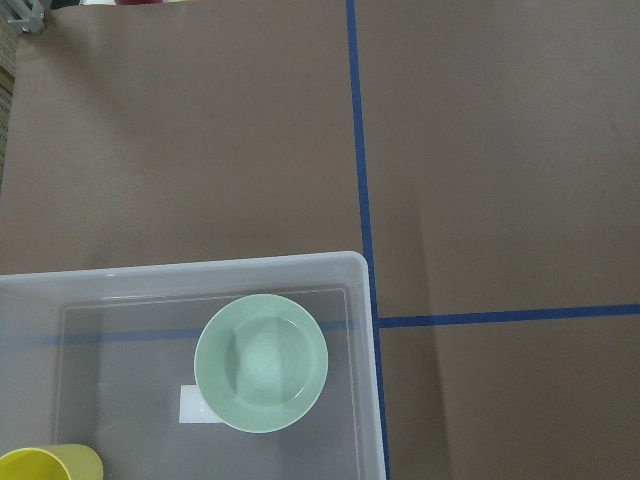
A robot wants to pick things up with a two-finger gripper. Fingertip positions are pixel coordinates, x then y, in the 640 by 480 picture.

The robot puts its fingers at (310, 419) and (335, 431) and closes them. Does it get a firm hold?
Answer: No

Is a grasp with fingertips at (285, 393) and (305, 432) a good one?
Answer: Yes

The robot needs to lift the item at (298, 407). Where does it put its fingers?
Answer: [[308, 371], [332, 381]]

